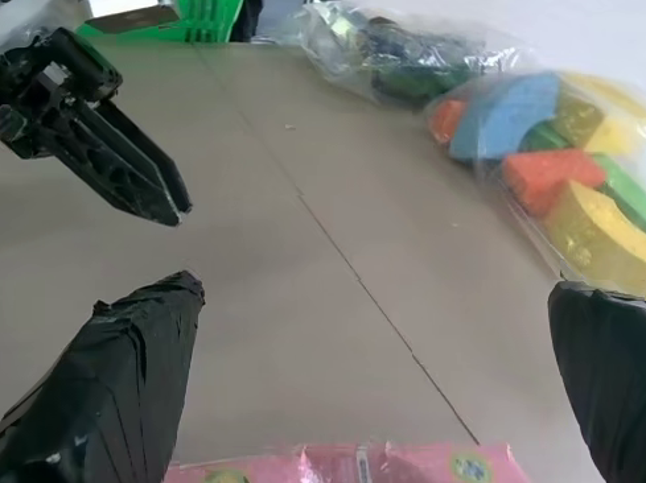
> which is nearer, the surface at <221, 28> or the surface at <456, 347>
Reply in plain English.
Of the surface at <221, 28> and the surface at <456, 347>, the shallower in depth is the surface at <456, 347>.
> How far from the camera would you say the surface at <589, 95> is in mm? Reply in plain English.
The surface at <589, 95> appears at a camera distance of 543 millimeters.
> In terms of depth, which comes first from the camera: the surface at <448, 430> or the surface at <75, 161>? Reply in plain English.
Between the surface at <448, 430> and the surface at <75, 161>, the lens is nearest to the surface at <75, 161>.
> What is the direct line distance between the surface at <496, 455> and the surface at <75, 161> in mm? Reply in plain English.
Straight-line distance, the surface at <496, 455> to the surface at <75, 161>: 245 millimeters.
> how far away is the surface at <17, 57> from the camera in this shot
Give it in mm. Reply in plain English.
The surface at <17, 57> sits 229 millimeters from the camera.
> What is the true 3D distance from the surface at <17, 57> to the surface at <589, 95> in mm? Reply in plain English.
The actual distance between the surface at <17, 57> and the surface at <589, 95> is close to 522 millimeters.
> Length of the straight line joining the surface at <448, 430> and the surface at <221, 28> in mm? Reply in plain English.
The distance from the surface at <448, 430> to the surface at <221, 28> is 555 millimeters.
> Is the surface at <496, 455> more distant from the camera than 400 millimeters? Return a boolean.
false
